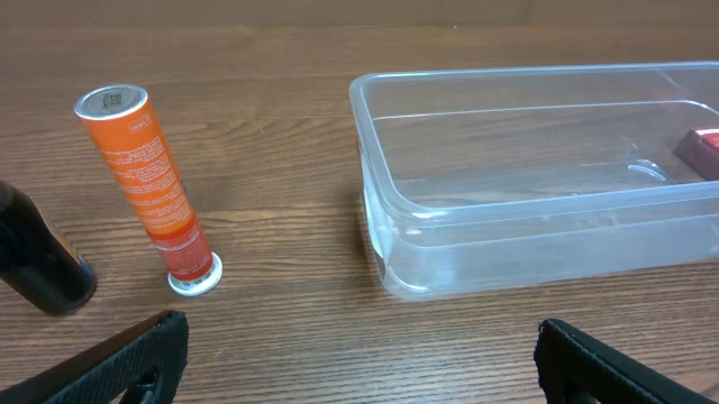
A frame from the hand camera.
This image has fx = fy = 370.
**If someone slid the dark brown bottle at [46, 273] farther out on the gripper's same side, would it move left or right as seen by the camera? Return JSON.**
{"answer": "left"}

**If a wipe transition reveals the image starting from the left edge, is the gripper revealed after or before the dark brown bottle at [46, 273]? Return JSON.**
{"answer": "after"}

